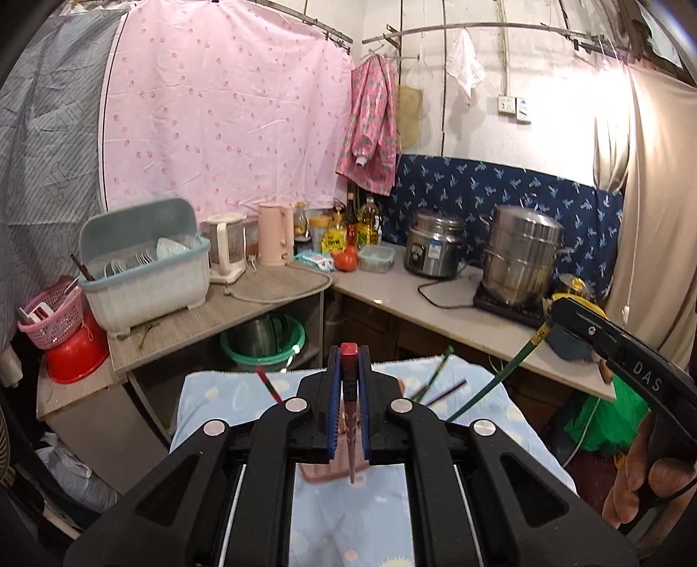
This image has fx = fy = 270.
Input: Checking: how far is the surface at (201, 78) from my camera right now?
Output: Roughly 61.7 centimetres
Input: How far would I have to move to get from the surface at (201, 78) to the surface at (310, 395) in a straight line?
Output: Roughly 104.0 centimetres
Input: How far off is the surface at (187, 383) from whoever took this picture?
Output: Roughly 50.3 centimetres
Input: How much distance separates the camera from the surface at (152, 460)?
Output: Roughly 54.9 centimetres
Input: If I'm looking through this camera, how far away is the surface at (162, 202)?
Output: Roughly 63.0 centimetres
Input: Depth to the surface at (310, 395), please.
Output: Roughly 8.8 centimetres
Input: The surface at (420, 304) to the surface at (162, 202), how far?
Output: Roughly 89.8 centimetres
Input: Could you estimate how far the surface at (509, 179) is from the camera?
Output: Roughly 97.3 centimetres
